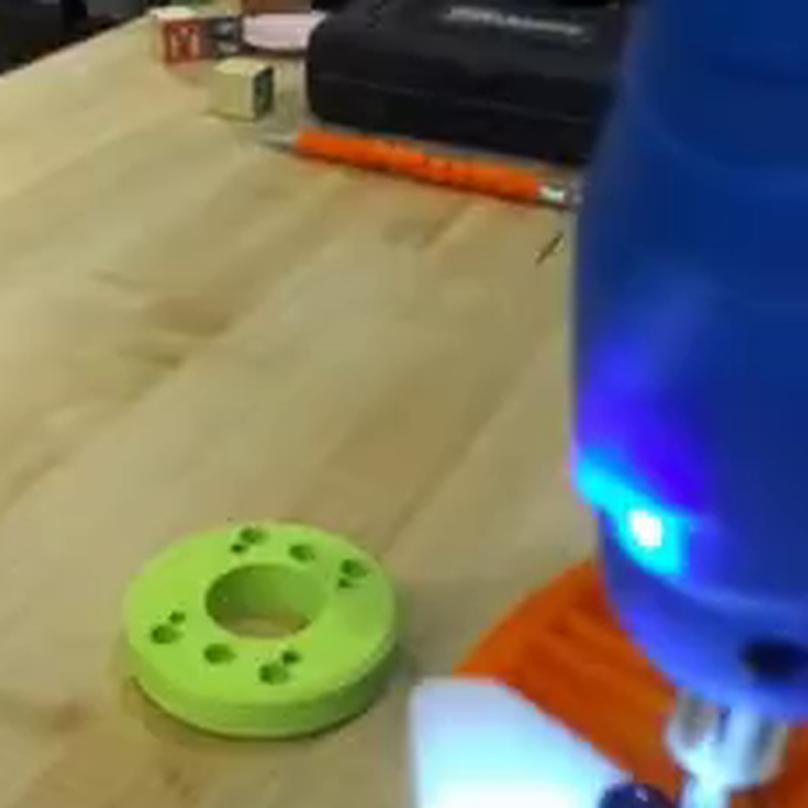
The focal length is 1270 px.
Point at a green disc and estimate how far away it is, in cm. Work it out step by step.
Location: (264, 603)
Endpoints: (127, 629), (397, 629)
Apparent size = 397 - 127 = 270 px
Actual size: about 8.5 cm
Distance = focal length * actual size / apparent size = 1270 * 8.5 / 270 = 40.0 cm
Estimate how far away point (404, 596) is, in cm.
45.0
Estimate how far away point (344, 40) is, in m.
0.792
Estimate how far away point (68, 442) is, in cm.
51.7
